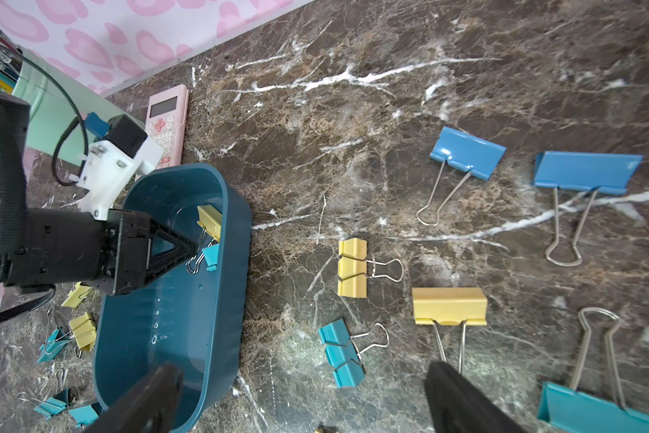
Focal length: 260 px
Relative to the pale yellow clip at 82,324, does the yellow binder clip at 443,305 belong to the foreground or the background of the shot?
the foreground
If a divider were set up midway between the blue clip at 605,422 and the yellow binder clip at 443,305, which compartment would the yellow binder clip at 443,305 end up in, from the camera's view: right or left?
left
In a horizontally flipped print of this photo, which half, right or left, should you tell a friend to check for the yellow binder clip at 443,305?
left
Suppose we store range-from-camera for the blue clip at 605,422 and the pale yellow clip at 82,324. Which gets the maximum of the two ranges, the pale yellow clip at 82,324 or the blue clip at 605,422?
the pale yellow clip
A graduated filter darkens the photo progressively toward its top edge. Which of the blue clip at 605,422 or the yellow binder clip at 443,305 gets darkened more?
the yellow binder clip
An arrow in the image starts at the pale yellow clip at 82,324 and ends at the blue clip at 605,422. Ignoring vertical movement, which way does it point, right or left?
right
